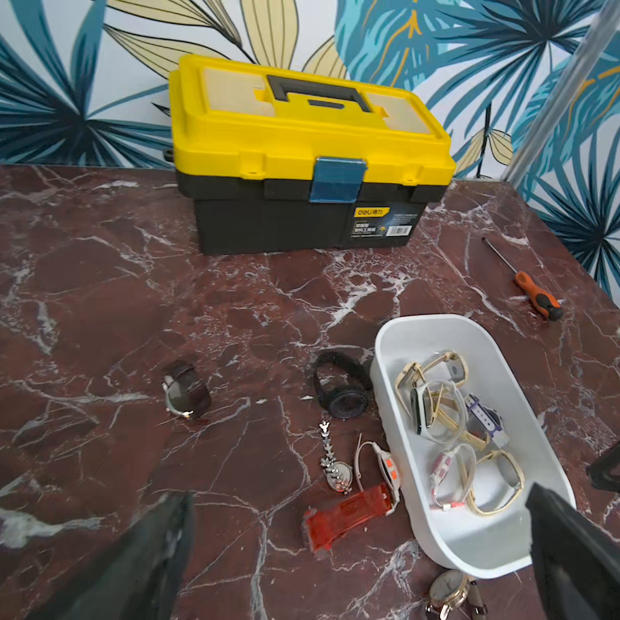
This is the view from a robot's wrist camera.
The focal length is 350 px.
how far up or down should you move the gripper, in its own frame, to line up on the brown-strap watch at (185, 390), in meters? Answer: down by 0.109 meters
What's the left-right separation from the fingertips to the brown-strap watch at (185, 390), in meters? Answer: left by 0.152 meters
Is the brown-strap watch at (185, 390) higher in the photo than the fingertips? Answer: yes
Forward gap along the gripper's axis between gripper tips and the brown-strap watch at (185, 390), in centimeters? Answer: 17.8 centimeters
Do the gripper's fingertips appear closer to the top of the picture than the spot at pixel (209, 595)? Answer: yes
